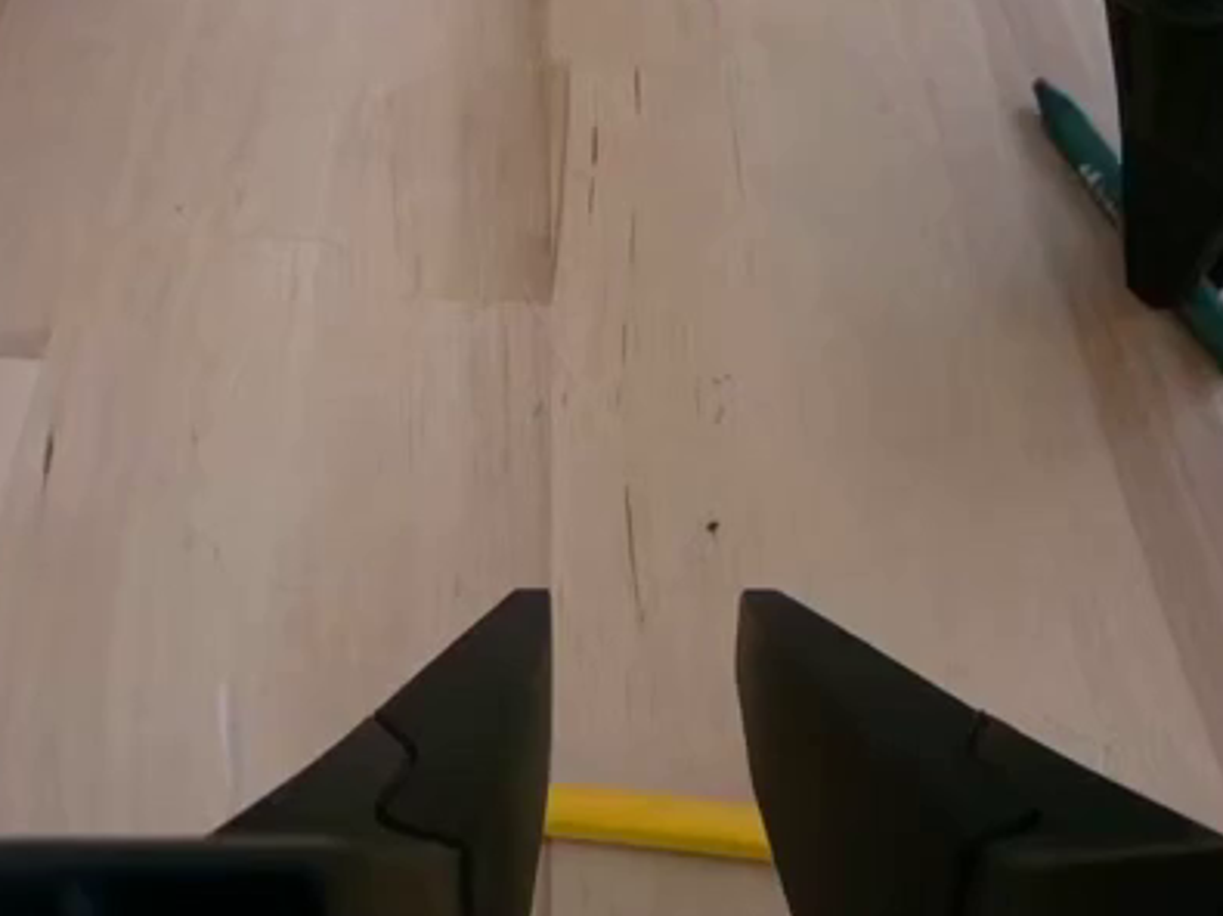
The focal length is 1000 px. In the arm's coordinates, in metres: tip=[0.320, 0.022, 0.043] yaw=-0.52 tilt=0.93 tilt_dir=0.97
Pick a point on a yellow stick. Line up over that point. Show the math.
Yellow stick: pixel (648, 815)
Where the gripper would land: (599, 767)
Error right in the picture ~ 0.008 m
Error up in the picture ~ -0.007 m
Picture right, in the arm's axes = (cos(yaw), sin(yaw)) = (cos(-0.52), sin(-0.52)) = (0.868, -0.497)
Picture up, in the arm's axes = (-sin(yaw), cos(yaw)) = (0.497, 0.868)
Move = error right * picture right + error up * picture up = 0.008 * (0.868, -0.497) + (-0.007) * (0.497, 0.868) = (0.003, -0.010) m
Target = tip + move = (0.320, 0.022) + (0.003, -0.010) = (0.323, 0.012) m
Length of the move = sqrt(0.003**2 + (-0.010)**2) = 0.010 m
Lined up to begin with (within 0.02 m)? 0.010 < 0.02, so yes
